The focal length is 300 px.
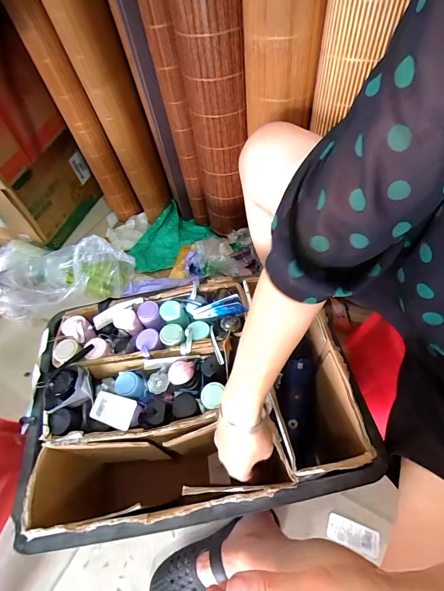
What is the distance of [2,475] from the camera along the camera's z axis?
0.483 m

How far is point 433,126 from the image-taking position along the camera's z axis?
7.47 inches

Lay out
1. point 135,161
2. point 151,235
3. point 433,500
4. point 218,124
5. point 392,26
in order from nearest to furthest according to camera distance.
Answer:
1. point 433,500
2. point 392,26
3. point 218,124
4. point 135,161
5. point 151,235

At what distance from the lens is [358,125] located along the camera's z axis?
23.2 cm

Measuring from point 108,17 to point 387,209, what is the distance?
2.631ft

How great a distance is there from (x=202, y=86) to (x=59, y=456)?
0.695 metres

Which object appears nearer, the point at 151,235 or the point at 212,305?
the point at 212,305

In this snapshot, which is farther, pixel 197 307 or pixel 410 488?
pixel 197 307

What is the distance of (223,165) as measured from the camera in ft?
2.449

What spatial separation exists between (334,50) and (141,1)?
1.305 feet

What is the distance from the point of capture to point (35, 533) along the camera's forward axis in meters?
0.362

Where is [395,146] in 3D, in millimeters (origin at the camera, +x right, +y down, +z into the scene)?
(117, -100, 204)

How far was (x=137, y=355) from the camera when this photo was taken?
19.19 inches

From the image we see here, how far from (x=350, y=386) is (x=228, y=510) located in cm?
22.6

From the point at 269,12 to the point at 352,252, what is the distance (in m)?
0.462

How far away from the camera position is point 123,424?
0.421 meters

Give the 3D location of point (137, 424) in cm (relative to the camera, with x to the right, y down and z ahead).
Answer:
(-12.4, 19.1, 44.8)

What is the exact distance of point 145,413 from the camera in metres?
0.448

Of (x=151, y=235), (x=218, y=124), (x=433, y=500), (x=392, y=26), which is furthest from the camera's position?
(x=151, y=235)

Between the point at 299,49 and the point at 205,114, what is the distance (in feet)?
0.718

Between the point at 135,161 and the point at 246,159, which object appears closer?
the point at 246,159

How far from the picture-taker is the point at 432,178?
0.211m

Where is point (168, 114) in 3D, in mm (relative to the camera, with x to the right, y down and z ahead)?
(-129, -440, 736)
